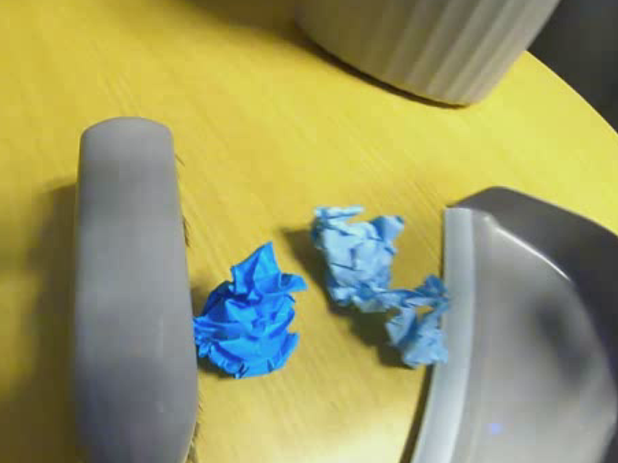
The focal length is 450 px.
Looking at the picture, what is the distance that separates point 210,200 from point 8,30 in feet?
0.798

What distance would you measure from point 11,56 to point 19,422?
272 mm

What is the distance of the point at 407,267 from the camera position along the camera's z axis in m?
0.224

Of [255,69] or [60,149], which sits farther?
[255,69]

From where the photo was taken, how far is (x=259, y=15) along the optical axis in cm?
34.2

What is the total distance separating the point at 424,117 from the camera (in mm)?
316

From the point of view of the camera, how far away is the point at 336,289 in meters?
0.191

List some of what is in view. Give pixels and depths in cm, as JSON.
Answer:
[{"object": "broom", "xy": [130, 332], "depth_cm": 9.7}]

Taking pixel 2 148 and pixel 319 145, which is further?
pixel 319 145

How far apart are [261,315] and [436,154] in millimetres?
196

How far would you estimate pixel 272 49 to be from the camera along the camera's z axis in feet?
1.011

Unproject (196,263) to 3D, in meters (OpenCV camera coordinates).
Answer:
(-0.048, 0.016, 0.183)

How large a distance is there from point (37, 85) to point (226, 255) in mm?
174

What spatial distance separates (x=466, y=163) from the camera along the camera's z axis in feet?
0.986

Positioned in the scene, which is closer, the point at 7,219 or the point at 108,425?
the point at 108,425

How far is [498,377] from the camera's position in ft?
0.659

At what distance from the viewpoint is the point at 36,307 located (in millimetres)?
147

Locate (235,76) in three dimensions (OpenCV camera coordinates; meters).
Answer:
(-0.040, -0.117, 0.274)
